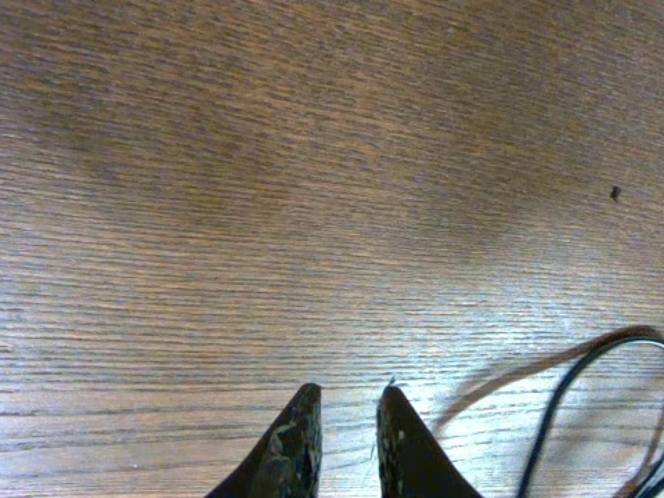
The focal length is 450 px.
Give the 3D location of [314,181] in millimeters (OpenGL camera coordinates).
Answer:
(-4, 18, -122)

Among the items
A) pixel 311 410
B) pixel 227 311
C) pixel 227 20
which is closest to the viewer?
pixel 311 410

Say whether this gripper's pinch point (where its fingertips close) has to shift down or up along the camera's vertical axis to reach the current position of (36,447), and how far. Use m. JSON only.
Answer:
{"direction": "down", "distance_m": 0.022}

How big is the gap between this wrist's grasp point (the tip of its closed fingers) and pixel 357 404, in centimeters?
5.4

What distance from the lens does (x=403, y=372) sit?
14.6cm

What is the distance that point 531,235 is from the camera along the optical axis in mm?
139

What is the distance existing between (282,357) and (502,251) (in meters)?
0.076

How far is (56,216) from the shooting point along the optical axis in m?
0.114

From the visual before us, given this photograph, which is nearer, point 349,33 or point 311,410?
point 311,410

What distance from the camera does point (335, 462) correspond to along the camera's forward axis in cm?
15.2

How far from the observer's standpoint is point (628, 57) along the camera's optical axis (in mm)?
126

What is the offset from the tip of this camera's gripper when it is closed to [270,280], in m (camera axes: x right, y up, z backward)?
(-0.022, 0.025, -0.033)

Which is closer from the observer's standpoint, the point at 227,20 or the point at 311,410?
the point at 311,410

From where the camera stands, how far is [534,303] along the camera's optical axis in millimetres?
147

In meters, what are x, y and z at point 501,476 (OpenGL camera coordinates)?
(0.066, -0.089, -0.169)

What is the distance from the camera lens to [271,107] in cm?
11.4

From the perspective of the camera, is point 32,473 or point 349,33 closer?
point 349,33

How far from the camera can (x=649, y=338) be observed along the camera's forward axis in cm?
16.0

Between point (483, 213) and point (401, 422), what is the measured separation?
0.079 m

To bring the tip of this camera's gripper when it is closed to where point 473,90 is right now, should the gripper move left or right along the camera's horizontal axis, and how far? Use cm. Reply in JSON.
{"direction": "right", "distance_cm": 3.4}

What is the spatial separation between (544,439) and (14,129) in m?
0.194

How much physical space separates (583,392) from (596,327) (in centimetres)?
2.8

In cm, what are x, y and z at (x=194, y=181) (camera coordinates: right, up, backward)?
(-3.5, 1.7, -11.7)

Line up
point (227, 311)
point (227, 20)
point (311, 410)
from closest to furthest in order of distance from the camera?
1. point (311, 410)
2. point (227, 20)
3. point (227, 311)

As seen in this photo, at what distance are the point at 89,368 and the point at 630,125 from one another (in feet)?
0.574

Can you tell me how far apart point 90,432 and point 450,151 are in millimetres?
131

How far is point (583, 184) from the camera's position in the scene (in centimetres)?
13.6
